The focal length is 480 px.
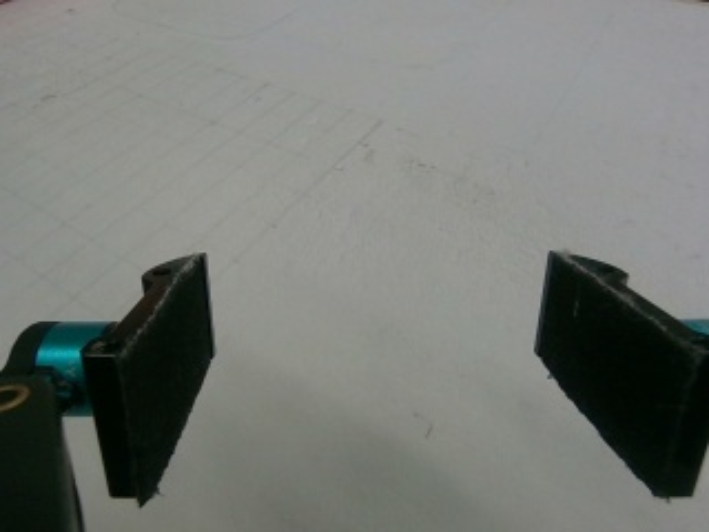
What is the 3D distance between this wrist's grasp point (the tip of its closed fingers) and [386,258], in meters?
0.081

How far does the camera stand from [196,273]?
95mm

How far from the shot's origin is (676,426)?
0.070m

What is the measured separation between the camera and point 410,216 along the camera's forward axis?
0.685 ft

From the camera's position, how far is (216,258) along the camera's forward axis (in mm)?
190

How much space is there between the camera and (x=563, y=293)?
9.4 cm

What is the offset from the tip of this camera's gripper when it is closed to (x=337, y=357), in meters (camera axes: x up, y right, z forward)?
(-0.022, -0.007, 0.048)

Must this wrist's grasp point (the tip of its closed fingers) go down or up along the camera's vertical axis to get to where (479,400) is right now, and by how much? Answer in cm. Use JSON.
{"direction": "down", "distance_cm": 3.3}

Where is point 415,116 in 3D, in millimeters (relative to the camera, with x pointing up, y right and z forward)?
(81, 32, 262)

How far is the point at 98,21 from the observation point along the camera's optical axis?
354mm

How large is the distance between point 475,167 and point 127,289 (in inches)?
6.44

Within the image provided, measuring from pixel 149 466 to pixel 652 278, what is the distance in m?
0.187

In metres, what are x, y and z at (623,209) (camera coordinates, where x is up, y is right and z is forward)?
(0.024, 0.116, 0.214)

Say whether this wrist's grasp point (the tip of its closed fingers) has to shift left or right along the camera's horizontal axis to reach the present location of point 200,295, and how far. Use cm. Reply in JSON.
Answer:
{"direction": "left", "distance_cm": 3.4}

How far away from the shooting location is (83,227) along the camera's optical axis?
0.201 metres

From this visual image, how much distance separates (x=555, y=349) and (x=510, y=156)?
161 mm

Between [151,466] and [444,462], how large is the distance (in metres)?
0.092

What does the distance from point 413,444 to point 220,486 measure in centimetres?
5.6

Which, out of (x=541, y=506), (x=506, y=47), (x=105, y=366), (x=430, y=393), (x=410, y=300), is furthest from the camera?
(x=506, y=47)

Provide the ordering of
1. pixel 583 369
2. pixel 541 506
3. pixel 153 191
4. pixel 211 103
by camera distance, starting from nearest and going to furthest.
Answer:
pixel 583 369 < pixel 541 506 < pixel 153 191 < pixel 211 103

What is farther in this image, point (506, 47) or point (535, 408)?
point (506, 47)

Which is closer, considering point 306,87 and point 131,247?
point 131,247

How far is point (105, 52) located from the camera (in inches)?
12.52

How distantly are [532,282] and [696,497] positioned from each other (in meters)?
0.079

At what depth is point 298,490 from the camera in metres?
0.132

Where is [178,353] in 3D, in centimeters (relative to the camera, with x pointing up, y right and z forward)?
(-1.6, -3.1, 8.4)
